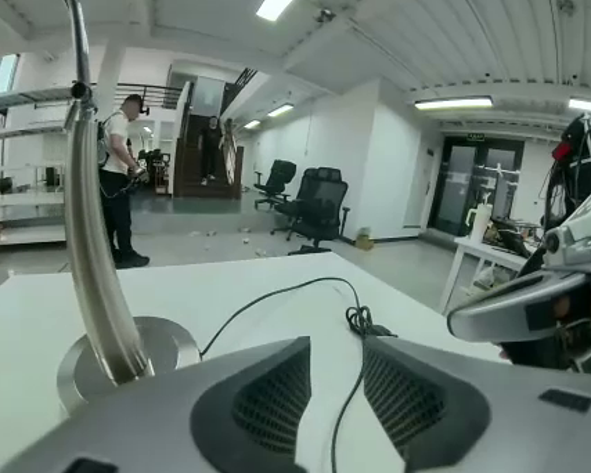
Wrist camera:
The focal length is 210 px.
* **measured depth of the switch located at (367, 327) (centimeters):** 25
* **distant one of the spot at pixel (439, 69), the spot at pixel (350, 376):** spot at pixel (439, 69)
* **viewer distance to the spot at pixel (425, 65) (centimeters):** 197
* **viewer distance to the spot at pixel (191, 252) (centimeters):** 236
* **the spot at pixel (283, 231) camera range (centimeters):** 353
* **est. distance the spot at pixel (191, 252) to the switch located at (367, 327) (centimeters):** 247
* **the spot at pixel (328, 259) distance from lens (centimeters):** 54
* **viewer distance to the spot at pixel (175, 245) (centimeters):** 250
